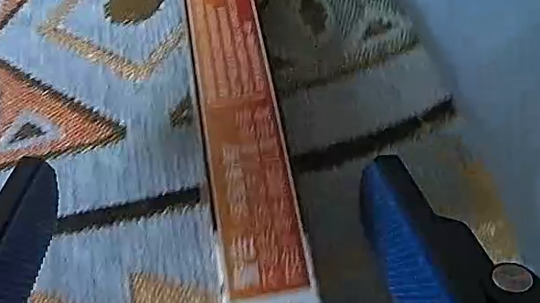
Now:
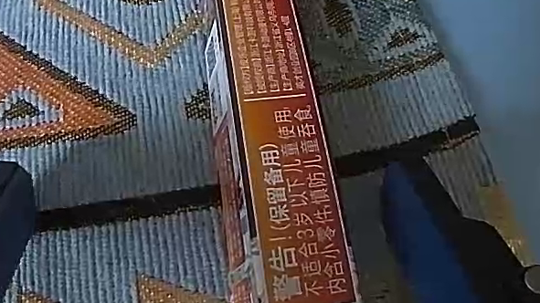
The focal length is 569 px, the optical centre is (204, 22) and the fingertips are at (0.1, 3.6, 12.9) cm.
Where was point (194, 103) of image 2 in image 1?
[178, 112]
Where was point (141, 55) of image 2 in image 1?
[131, 71]
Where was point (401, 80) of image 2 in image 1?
[376, 70]
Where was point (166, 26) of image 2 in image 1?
[153, 42]
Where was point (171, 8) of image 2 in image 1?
[157, 25]
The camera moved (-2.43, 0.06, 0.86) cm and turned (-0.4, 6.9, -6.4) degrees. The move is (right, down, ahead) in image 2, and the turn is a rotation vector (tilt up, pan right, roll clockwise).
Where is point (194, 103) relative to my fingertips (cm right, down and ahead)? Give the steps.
Match in image 1: (178, 112)
Lens distortion: small
Without the rotation = (178, 112) rotated by (0.4, -6.9, 6.4) degrees = (99, 102)
Parallax in x = 99 - 194 = -95 px
Pixels from centre = 99 - 204 = -105 px
Depth = (focal length * move right - pixels from centre * move ahead) / parallax = (569 * (-2.43) - (-105) * 0.86) / (-95) = (-1382.67 - (-90.3)) / (-95) = -1292.37 / (-95) = 13.6 cm
Right of the camera = (x - centre x) * depth / focal length = (194 - 204) * 13.6 / 569 = -0.2 cm
Down from the camera = (y - centre y) * depth / focal length = (103 - 22) * 13.6 / 569 = 1.9 cm
From the fingertips = (right, down, depth) - fingertips = (-0.2, 1.9, 13.6) - (0.1, 3.6, 12.9) = (-0.3, -1.7, 0.7) cm
Would closing now pinch that exact spot? maybe
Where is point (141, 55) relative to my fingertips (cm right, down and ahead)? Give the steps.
Match in image 1: (131, 71)
Lens distortion: small
Without the rotation = (131, 71) rotated by (0.4, -6.9, 6.4) degrees = (55, 56)
Parallax in x = 55 - 141 = -86 px
Pixels from centre = 55 - 204 = -149 px
Depth = (focal length * move right - pixels from centre * move ahead) / parallax = (569 * (-2.43) - (-149) * 0.86) / (-86) = (-1382.67 - (-128.14)) / (-86) = -1254.53 / (-86) = 14.6 cm
Right of the camera = (x - centre x) * depth / focal length = (141 - 204) * 14.6 / 569 = -1.6 cm
Down from the camera = (y - centre y) * depth / focal length = (55 - 22) * 14.6 / 569 = 0.8 cm
From the fingertips = (right, down, depth) - fingertips = (-1.6, 0.8, 14.6) - (0.1, 3.6, 12.9) = (-1.7, -2.8, 1.7) cm
Would closing now pinch that exact spot? no
